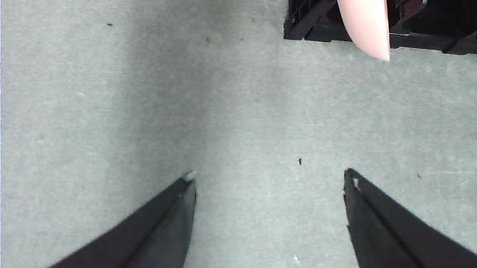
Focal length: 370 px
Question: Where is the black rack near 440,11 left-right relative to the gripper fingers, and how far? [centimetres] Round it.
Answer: Right by 16 cm

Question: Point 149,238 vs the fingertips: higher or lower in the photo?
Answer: Lower

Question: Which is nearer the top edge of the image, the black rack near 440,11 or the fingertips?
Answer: The black rack near 440,11

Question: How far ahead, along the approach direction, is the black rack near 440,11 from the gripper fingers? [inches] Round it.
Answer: 10 in

